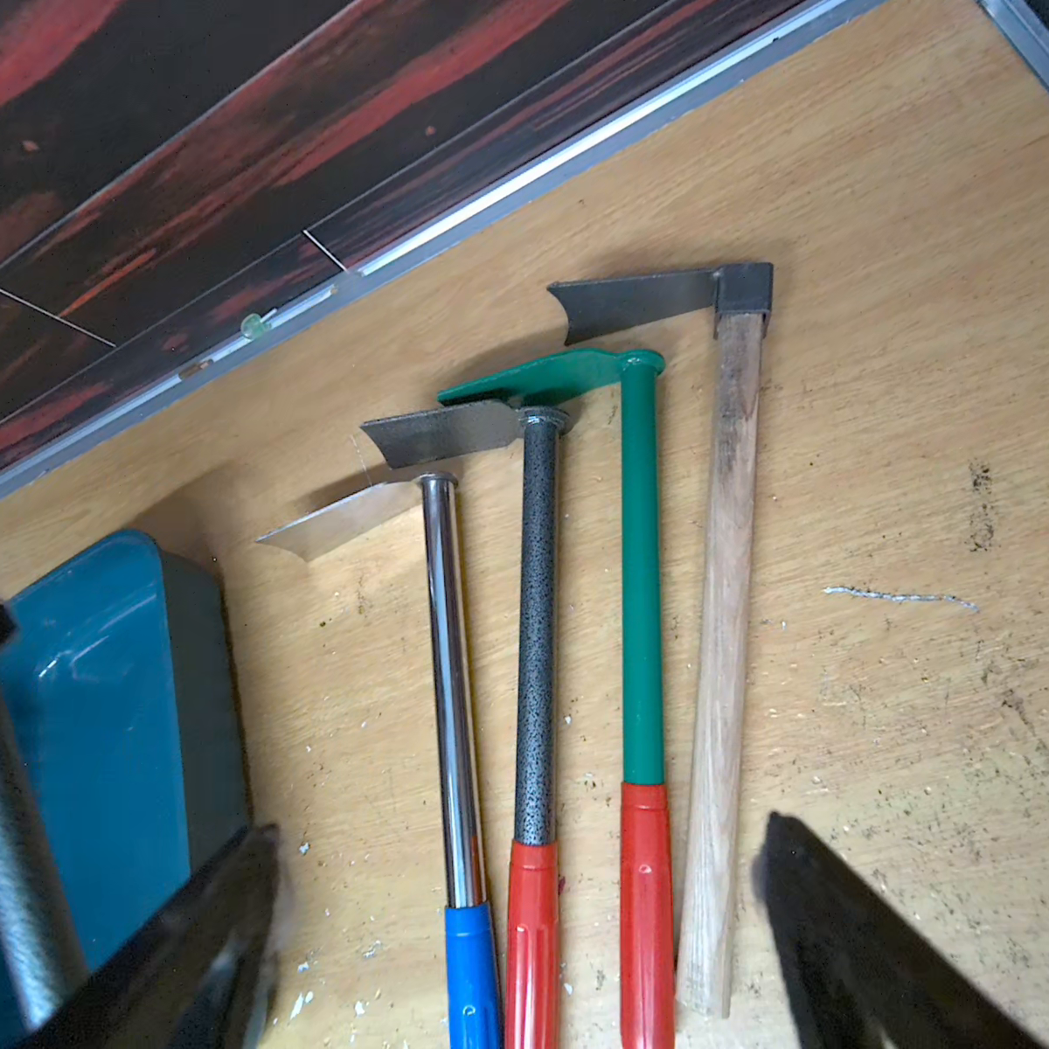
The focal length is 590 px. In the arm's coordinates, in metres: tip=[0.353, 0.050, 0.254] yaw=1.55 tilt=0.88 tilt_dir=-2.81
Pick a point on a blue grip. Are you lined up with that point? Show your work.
Blue grip: pixel (472, 970)
Going straight down, the gripper lands at: (685, 782)
Offset right in the image: about -0.116 m
Offset up in the image: about -0.088 m
Image right, in the arm's axes = (cos(yaw), sin(yaw)) = (cos(1.55), sin(1.55)) = (0.021, 1.000)
Image up, in the arm's axes = (-sin(yaw), cos(yaw)) = (-1.000, 0.021)
Move = offset right * image right + offset up * image up = -0.116 * (0.021, 1.000) + (-0.088) * (-1.000, 0.021) = (0.086, -0.118) m
New position = tip + move = (0.353, 0.050) + (0.086, -0.118) = (0.439, -0.068) m
Length of the move = sqrt(0.086^2 + (-0.118)^2) = 0.146 m
Lined up (within 0.02 m)? 0.146 >= 0.02, so no
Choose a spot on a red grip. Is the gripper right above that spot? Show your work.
Red grip: pixel (647, 854)
Going straight down, the gripper lands at: (685, 782)
Offset right in the image: about -0.020 m
Offset up in the image: about -0.031 m
Image right, in the arm's axes = (cos(yaw), sin(yaw)) = (cos(1.55), sin(1.55)) = (0.021, 1.000)
Image up, in the arm's axes = (-sin(yaw), cos(yaw)) = (-1.000, 0.021)
Move = offset right * image right + offset up * image up = -0.020 * (0.021, 1.000) + (-0.031) * (-1.000, 0.021) = (0.031, -0.021) m
New position = tip + move = (0.353, 0.050) + (0.031, -0.021) = (0.384, 0.029) m
Length of the move = sqrt(0.031^2 + (-0.021)^2) = 0.037 m
Lined up (within 0.02 m)? 0.037 >= 0.02, so no
